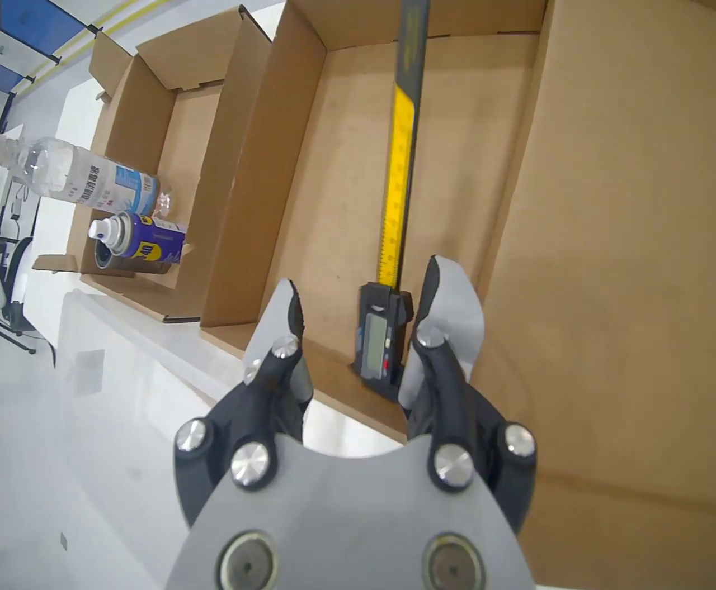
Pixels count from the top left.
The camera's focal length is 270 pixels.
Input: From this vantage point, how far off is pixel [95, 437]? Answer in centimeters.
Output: That's 31.1 cm.
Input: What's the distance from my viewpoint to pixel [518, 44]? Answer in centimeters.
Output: Around 20.0 cm.
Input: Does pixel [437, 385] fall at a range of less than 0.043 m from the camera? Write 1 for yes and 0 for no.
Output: 0
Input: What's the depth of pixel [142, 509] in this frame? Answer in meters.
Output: I'd say 0.246 m.
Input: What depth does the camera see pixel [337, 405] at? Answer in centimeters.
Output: Close to 17.3 cm.
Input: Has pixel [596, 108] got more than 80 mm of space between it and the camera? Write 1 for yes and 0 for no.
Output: 1
